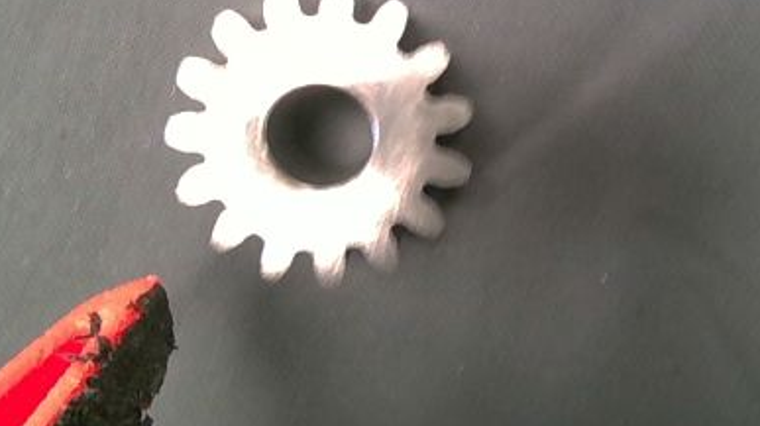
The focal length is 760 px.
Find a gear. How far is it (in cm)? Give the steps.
Pixel: (323, 48)
Edges: (165, 130), (456, 130)
Span in pixels = 456 − 165 = 291 px
Real span ≈ 4.2 cm
Distance from the camera = focal length × real span / span in pixels = 760 × 4.2 / 291 = 11.0 cm
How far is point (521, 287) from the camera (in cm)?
13.1
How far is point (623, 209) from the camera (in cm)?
13.1
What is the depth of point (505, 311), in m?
0.132
